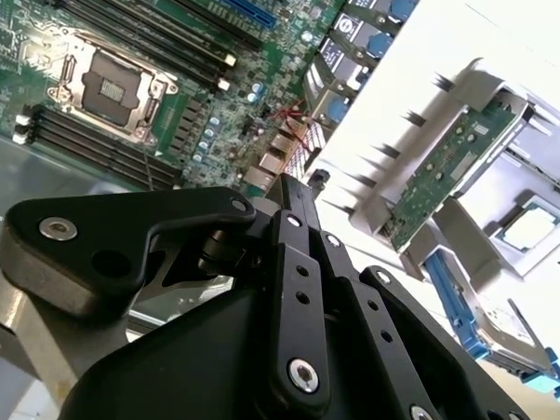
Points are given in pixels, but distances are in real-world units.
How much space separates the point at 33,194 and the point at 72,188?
0.115ft

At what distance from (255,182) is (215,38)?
0.126 metres

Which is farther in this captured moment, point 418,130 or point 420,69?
point 418,130

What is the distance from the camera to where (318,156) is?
19.7 cm

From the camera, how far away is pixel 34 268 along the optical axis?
0.063 m

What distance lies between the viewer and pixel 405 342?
100 millimetres

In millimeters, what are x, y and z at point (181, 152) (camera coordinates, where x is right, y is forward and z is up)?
(-95, 354, 56)

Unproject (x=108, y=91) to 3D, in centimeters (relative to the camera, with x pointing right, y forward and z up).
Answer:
(-15.2, 32.3, 10.5)

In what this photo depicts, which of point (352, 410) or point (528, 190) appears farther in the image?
point (528, 190)

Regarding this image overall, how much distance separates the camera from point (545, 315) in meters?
0.513

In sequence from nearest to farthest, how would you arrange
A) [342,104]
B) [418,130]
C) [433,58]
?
[342,104] < [433,58] < [418,130]

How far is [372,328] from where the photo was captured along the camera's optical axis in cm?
8.2

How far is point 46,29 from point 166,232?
308mm

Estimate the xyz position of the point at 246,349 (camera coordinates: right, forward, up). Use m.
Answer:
(-0.007, 0.071, -0.027)

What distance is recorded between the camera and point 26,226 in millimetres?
66

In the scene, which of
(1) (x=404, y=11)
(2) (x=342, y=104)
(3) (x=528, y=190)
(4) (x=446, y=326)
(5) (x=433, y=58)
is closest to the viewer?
(1) (x=404, y=11)

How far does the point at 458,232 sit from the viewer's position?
0.347 metres

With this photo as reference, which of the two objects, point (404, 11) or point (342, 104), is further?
point (342, 104)

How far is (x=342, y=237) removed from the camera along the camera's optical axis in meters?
0.433

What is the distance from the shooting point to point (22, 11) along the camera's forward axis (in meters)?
0.291

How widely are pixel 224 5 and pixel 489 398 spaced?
0.305m

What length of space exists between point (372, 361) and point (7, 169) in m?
0.360

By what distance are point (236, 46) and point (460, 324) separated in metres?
0.308
